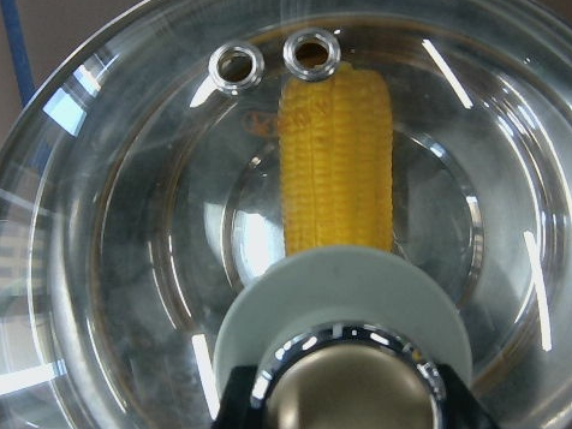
Given point (198, 341) and point (311, 25), return the one farther from the camera. Format: JSON
Answer: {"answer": "point (198, 341)"}
i need the depth for point (280, 279)
Report lengths in millimetres. Format: JSON
Answer: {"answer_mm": 151}
what is distance between point (198, 341) and point (197, 389)
Report lengths in millimetres. Format: JSON
Answer: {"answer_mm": 21}
Distance of point (60, 135) from the lens (millimetres)? Format: JSON
Answer: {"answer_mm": 190}
From this vantage point, how far off is point (440, 117) (millimetres)? Format: JSON
Answer: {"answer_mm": 251}
